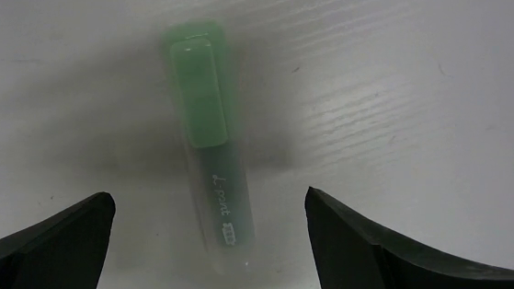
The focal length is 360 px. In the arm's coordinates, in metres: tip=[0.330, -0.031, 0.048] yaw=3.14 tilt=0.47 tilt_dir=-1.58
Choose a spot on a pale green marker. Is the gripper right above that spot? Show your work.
Pale green marker: at (211, 150)
Where the gripper would land: (209, 185)
Gap right in the image ≈ 0.001 m
Gap up in the image ≈ 0.017 m
Image right, in the arm's axes = (cos(yaw), sin(yaw)) = (cos(3.14), sin(3.14)) = (-1.000, 0.002)
Image up, in the arm's axes = (-sin(yaw), cos(yaw)) = (-0.002, -1.000)
Move = gap right * image right + gap up * image up = 0.001 * (-1.000, 0.002) + 0.017 * (-0.002, -1.000) = (-0.001, -0.017) m
Target = tip + move = (0.330, -0.031) + (-0.001, -0.017) = (0.329, -0.048) m
Distance to move = sqrt((-0.001)^2 + (-0.017)^2) = 0.017 m
Lined up (within 0.02 m)? 0.017 < 0.02, so yes
